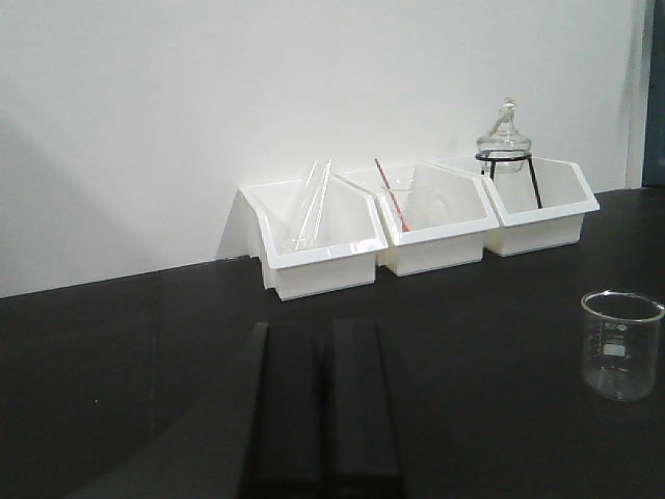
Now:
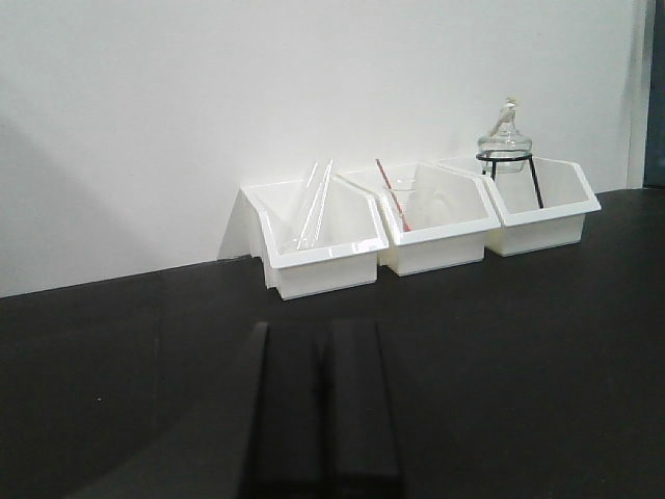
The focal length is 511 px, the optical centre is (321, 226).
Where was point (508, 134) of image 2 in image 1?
[507, 134]
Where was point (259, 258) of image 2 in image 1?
[257, 258]
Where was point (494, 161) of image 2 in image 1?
[493, 161]
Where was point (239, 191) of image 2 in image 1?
[237, 191]
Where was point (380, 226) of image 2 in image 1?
[379, 226]
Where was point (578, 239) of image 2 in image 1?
[577, 239]
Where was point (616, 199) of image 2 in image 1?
[615, 199]
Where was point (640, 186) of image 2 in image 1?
[639, 186]
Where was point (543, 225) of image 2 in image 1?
[542, 225]
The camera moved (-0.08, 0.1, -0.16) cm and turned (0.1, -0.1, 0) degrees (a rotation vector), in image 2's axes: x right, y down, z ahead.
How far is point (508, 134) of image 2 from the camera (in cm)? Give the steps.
Same point in image 1: (507, 134)
Lens distortion: small
Without the rotation = (507, 134) rotated by (-0.1, 0.1, 0) degrees = (508, 135)
Parallax in y = 135 - 134 = 1 px, too small to triangulate
Depth ≈ 75.6 cm
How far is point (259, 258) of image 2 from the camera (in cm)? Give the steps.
Same point in image 1: (257, 258)
Lens distortion: small
Without the rotation = (257, 258) rotated by (-0.1, 0.1, 0) degrees = (258, 259)
Parallax in x = 258 - 259 = -1 px, too small to triangulate
Depth ≈ 80.8 cm
